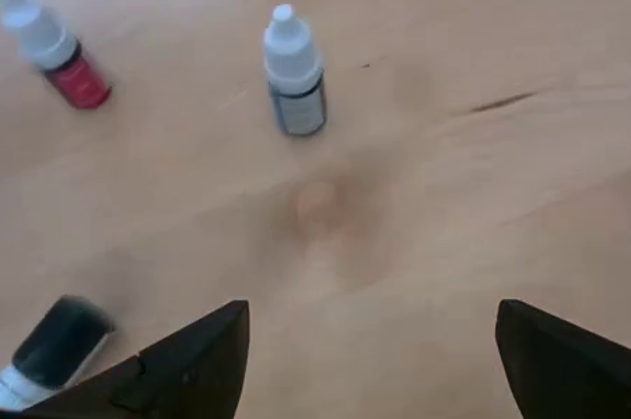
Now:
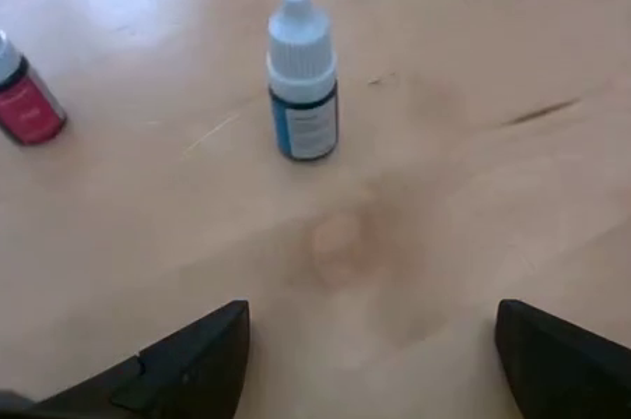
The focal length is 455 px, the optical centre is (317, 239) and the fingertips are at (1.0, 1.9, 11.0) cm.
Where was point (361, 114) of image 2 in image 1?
[350, 95]
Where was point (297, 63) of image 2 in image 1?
[286, 66]
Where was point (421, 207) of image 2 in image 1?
[388, 178]
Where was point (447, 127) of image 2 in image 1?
[421, 110]
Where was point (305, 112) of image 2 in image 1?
[296, 100]
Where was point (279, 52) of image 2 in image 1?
[272, 57]
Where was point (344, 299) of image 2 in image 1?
[317, 249]
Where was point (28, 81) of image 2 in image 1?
[82, 61]
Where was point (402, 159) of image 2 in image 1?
[378, 137]
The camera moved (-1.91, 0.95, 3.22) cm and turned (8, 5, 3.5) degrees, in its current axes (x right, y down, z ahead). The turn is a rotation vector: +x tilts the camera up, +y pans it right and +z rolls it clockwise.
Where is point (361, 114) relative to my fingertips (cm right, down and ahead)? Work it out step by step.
In image 1: (350, 95)
Lens distortion: small
Without the rotation = (350, 95) rotated by (-8, -5, -3.5) degrees = (303, 162)
Shift in x = 303 − 361 = -58 px
Pixels from centre = 303 − 317 = -14 px
Depth = (focal length × move right − pixels from centre × move ahead) ÷ shift = (455 × (-1.91) − (-14) × 3.22) ÷ (-58) = (-869.05 − (-45.08)) ÷ (-58) = -823.97 ÷ (-58) = 14.2 cm
Right of the camera = (x − centre x) × depth ÷ focal length = (361 − 317) × 14.2 ÷ 455 = 1.4 cm
Down from the camera = (y − centre y) × depth ÷ focal length = (114 − 239) × 14.2 ÷ 455 = -3.9 cm
From the fingertips = (right, down, depth) − fingertips = (1.4, -3.9, 14.2) − (1.0, 1.9, 11.0) = (0.4, -5.8, 3.2) cm
Is that point where the fingertips would close? no
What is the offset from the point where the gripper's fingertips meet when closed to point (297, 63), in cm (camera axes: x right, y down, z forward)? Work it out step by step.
In image 1: (286, 66)
Lens distortion: small
Without the rotation = (286, 66) rotated by (-8, -5, -3.5) degrees = (240, 137)
Shift in y = 137 − 63 = 74 px
Pixels from centre = 137 − 239 = -102 px
Depth = (focal length × move down − pixels from centre × move ahead) ÷ shift = (455 × 0.95 − (-102) × 3.22) ÷ 74 = (432.25 − (-328.44)) ÷ 74 = 760.69 ÷ 74 = 10.3 cm
Right of the camera = (x − centre x) × depth ÷ focal length = (297 − 317) × 10.3 ÷ 455 = -0.5 cm
Down from the camera = (y − centre y) × depth ÷ focal length = (63 − 239) × 10.3 ÷ 455 = -4.0 cm
From the fingertips = (right, down, depth) − fingertips = (-0.5, -4.0, 10.3) − (1.0, 1.9, 11.0) = (-1.5, -5.9, -0.7) cm
Is that point where the fingertips would close? no
